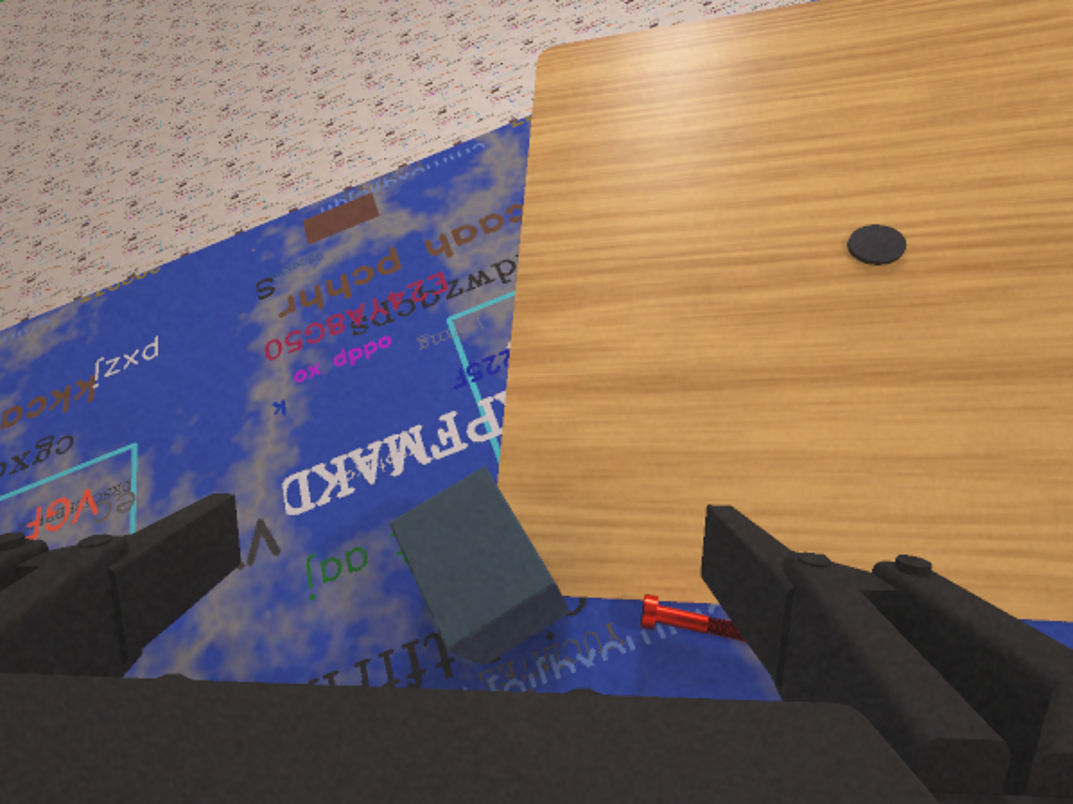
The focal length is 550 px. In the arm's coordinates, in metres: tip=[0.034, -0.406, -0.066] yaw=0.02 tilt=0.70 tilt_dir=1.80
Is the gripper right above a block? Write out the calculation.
Block: at (478, 569)
Going straight down, the gripper lands at: (482, 553)
Offset right in the picture ≈ 0.000 m
Offset up in the picture ≈ -0.004 m
Picture right, in the arm's axes = (cos(yaw), sin(yaw)) = (cos(0.02), sin(0.02)) = (1.000, 0.020)
Picture up, in the arm's axes = (-sin(yaw), cos(yaw)) = (-0.020, 1.000)
Move = offset right × picture right + offset up × picture up = 0.000 × (1.000, 0.020) + (-0.004) × (-0.020, 1.000) = (0.000, -0.004) m
New position = tip + move = (0.034, -0.406) + (0.000, -0.004) = (0.034, -0.410) m
Distance to move = √(0.000² + (-0.004)²) = 0.004 m
Lined up (within 0.02 m)? 0.004 < 0.02, so yes
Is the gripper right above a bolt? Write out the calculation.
Bolt: at (684, 620)
Going straight down, the gripper lands at: (482, 553)
Offset right in the picture ≈ 0.050 m
Offset up in the picture ≈ -0.010 m
Picture right, in the arm's axes = (cos(yaw), sin(yaw)) = (cos(0.02), sin(0.02)) = (1.000, 0.020)
Picture up, in the arm's axes = (-sin(yaw), cos(yaw)) = (-0.020, 1.000)
Move = offset right × picture right + offset up × picture up = 0.050 × (1.000, 0.020) + (-0.010) × (-0.020, 1.000) = (0.050, -0.009) m
New position = tip + move = (0.034, -0.406) + (0.050, -0.009) = (0.084, -0.415) m
Distance to move = √(0.050² + (-0.009)²) = 0.051 m
Lined up (within 0.02 m)? 0.051 ≥ 0.02, so no
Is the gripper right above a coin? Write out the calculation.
Coin: at (876, 244)
Going straight down, the gripper lands at: (482, 553)
Offset right in the picture ≈ 0.131 m
Offset up in the picture ≈ 0.120 m
Picture right, in the arm's axes = (cos(yaw), sin(yaw)) = (cos(0.02), sin(0.02)) = (1.000, 0.020)
Picture up, in the arm's axes = (-sin(yaw), cos(yaw)) = (-0.020, 1.000)
Move = offset right × picture right + offset up × picture up = 0.131 × (1.000, 0.020) + 0.120 × (-0.020, 1.000) = (0.129, 0.123) m
New position = tip + move = (0.034, -0.406) + (0.129, 0.123) = (0.163, -0.283) m
Distance to move = √(0.129² + 0.123²) = 0.178 m
Lined up (within 0.02 m)? 0.178 ≥ 0.02, so no
